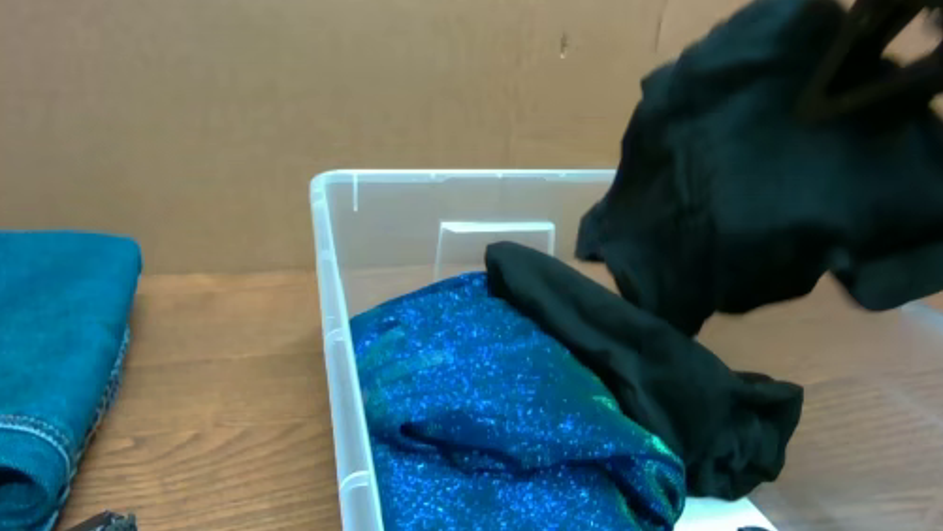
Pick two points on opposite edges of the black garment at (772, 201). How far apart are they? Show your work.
Real size: about 15.3 cm
Edges: (655, 72), (869, 308)
Apparent size = sqrt((869 - 655)^2 + (308 - 72)^2) = 319 px
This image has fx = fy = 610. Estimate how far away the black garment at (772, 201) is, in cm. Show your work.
Depth = focal length * real size / apparent size = 610 * 15.3 / 319 = 29.3 cm
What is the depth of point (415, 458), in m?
0.293
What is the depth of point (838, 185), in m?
0.280
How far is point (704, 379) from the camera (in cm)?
30.9
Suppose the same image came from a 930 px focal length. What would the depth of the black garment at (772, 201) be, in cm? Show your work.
Depth = focal length * real size / apparent size = 930 * 15.3 / 319 = 44.6 cm
